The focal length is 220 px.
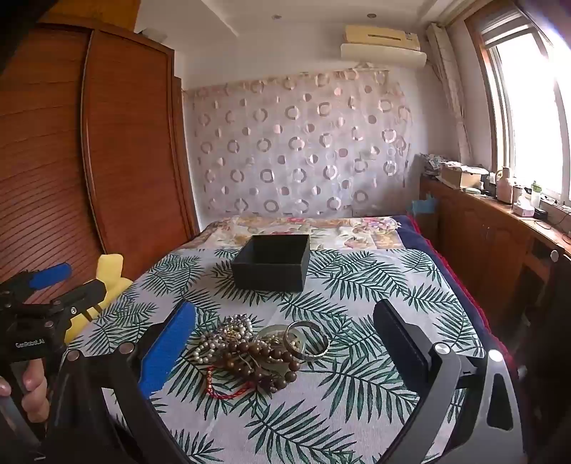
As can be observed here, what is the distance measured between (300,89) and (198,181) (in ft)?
4.821

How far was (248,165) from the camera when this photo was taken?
214.5 cm

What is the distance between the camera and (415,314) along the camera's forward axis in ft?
0.918

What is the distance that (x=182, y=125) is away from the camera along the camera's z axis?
6.426ft

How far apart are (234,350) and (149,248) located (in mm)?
1086

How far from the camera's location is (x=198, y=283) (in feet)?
1.392

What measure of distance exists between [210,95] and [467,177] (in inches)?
99.33

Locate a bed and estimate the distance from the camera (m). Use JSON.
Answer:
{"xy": [375, 228], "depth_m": 1.318}

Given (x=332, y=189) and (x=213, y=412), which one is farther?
(x=332, y=189)

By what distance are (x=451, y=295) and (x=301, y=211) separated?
201.0 cm

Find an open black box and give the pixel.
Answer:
(271, 262)

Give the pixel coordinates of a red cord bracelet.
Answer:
[228, 391]

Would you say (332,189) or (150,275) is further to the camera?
(332,189)

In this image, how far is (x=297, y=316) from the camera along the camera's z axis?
1.047 ft

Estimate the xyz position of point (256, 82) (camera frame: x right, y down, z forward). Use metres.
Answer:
(-0.279, -1.584, 1.788)

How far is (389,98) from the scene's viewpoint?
163.9 cm

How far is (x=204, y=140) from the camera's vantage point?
6.870 feet

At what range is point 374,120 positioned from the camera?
1.760 metres

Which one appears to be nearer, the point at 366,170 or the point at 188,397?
the point at 188,397

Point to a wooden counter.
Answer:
[500, 228]

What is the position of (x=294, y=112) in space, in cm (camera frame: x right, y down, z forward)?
(9.4, -123.5, 187.0)
